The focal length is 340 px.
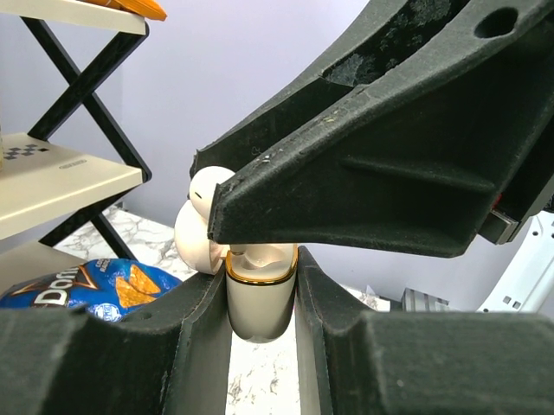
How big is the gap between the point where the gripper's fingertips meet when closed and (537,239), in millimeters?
395

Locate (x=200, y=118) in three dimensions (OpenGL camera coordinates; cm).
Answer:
(-17.3, 20.6, -74.2)

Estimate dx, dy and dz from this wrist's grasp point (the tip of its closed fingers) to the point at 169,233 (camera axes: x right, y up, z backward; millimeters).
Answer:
(-250, -33, -640)

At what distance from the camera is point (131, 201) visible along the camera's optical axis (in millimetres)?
890

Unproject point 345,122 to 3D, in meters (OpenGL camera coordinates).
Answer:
(0.015, 0.021, -0.078)

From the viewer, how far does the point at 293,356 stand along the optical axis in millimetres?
533

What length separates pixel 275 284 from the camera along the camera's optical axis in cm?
10.1

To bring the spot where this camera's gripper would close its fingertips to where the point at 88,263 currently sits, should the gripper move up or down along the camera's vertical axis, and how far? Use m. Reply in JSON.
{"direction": "down", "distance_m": 0.059}

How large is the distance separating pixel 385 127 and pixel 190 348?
67 mm

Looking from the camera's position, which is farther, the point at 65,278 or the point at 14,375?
the point at 65,278

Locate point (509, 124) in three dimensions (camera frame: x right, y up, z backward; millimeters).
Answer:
(62, 23, -90)

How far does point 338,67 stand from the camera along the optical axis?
100 mm

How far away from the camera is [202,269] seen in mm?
102

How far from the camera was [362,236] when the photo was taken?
0.10 metres

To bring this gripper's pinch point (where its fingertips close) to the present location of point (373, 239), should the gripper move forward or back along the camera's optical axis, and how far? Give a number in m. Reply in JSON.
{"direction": "back", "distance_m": 0.052}

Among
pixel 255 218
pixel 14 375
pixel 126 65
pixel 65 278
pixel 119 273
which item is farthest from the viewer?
pixel 126 65

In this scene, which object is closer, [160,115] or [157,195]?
[160,115]

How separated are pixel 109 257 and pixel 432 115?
0.71 meters

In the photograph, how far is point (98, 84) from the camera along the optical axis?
47.8 centimetres

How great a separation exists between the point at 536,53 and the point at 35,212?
1.385 ft

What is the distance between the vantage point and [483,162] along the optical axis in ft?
0.32

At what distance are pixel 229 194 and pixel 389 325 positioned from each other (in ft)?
0.17

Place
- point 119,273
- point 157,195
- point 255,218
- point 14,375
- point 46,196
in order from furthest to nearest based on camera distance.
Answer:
point 157,195
point 119,273
point 46,196
point 255,218
point 14,375

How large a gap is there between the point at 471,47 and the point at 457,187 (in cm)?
3.6

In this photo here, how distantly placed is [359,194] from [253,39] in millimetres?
654

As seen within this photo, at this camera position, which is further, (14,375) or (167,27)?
(167,27)

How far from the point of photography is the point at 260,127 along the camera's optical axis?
0.322 feet
